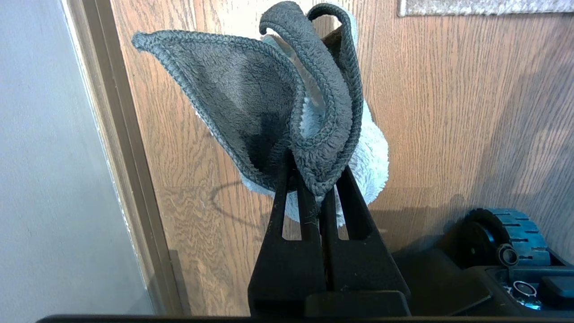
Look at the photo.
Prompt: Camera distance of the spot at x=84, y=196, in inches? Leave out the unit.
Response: 14.9

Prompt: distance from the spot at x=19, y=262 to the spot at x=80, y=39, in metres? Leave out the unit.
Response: 0.261

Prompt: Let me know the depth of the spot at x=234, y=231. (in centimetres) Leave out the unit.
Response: 56.3

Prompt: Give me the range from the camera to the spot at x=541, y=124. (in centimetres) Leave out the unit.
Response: 46.6

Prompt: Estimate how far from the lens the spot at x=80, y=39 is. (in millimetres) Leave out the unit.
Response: 357

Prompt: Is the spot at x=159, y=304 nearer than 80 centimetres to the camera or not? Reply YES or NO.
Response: YES

